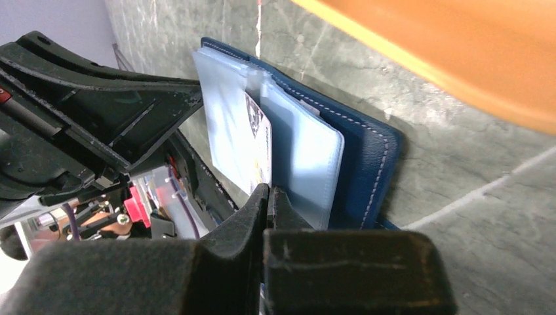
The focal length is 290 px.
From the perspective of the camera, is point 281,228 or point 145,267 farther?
point 281,228

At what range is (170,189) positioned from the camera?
0.56 m

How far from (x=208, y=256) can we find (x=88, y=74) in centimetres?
21.3

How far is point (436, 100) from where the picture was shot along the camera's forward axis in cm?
8.5

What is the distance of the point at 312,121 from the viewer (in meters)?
0.12

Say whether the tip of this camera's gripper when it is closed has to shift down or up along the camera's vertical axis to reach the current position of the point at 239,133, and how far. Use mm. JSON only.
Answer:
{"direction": "up", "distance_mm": 33}

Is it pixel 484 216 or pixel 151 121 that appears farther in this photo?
pixel 151 121

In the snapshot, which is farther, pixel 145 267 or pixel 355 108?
pixel 355 108

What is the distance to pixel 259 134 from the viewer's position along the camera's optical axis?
0.486 ft

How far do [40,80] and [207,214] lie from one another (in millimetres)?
226

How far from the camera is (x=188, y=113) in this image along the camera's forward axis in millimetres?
224

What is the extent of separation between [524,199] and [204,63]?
0.567 ft

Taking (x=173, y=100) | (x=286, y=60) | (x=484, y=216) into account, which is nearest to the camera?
(x=484, y=216)

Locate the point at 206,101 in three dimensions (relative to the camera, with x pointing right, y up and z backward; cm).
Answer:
(-5.3, 3.8, -19.8)

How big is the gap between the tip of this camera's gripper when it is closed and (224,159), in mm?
75

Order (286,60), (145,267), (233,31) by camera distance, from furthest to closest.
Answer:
(233,31)
(286,60)
(145,267)

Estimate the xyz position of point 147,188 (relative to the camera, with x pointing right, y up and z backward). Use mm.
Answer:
(-512, -122, -1067)

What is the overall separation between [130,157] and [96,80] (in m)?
0.06

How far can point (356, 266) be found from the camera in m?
0.03

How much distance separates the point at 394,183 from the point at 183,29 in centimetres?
20.9

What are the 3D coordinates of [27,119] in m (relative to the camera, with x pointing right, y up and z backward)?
(-0.155, 0.022, -0.171)

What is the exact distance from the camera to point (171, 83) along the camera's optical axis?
21.1 centimetres

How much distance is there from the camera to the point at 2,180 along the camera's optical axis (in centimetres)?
18.8

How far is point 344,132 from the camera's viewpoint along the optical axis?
4.43 inches

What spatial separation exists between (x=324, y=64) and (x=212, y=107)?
0.337 feet

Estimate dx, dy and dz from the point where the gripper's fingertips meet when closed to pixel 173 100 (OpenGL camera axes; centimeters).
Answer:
(-7.7, 6.0, -6.5)

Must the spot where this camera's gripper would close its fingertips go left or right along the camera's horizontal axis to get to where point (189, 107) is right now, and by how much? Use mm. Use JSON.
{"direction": "left", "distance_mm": 67}
